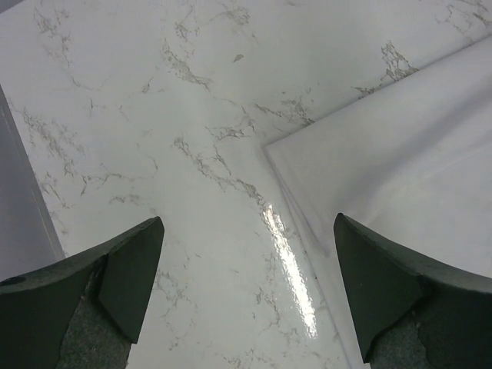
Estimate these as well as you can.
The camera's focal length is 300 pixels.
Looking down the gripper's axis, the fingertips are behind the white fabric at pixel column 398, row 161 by 0.13 metres.
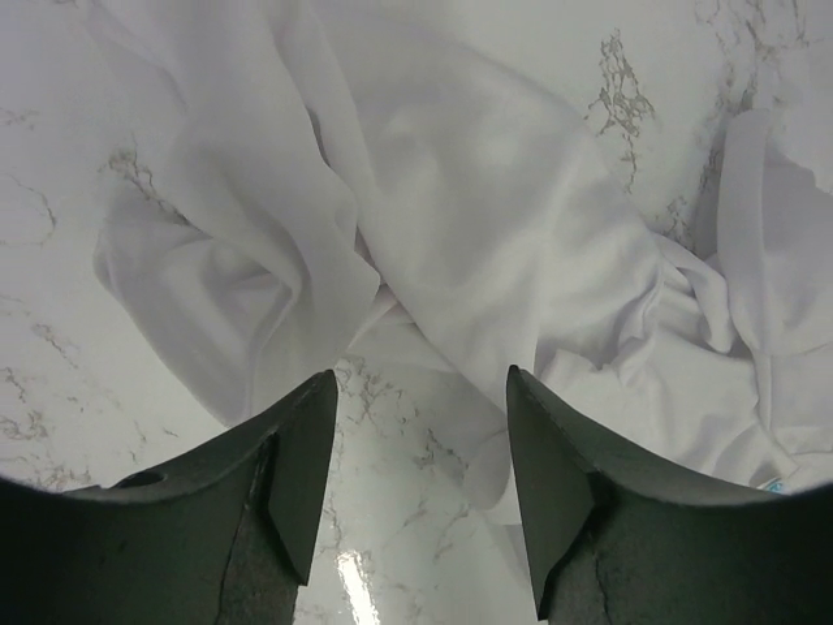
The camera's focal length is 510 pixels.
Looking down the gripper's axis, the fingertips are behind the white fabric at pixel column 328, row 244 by 0.06 metres.
